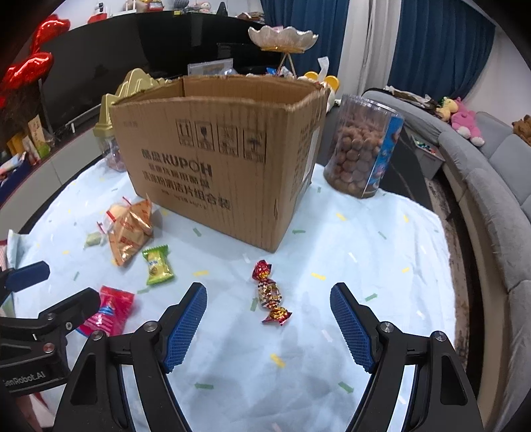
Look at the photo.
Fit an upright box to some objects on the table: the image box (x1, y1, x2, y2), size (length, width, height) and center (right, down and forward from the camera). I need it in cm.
1. red wrapped candy: [252, 260, 292, 326], [6.0, 2.0, 1.6], [0.2, 6.9, 17.3] cm

